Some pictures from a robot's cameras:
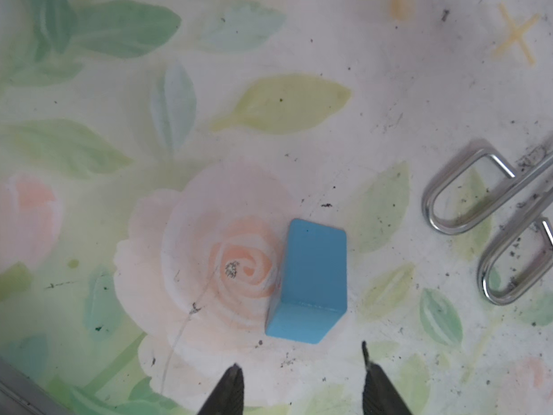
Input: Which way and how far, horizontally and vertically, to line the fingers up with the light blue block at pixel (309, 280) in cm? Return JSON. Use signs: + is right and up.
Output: {"right_cm": 0.3, "up_cm": 0.8}
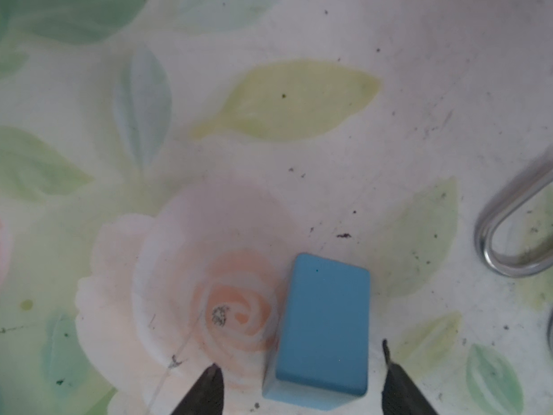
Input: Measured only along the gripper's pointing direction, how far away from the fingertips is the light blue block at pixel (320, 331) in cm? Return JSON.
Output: {"result_cm": 0.8}
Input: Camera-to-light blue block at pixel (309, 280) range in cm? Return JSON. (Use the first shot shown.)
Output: {"result_cm": 12.6}
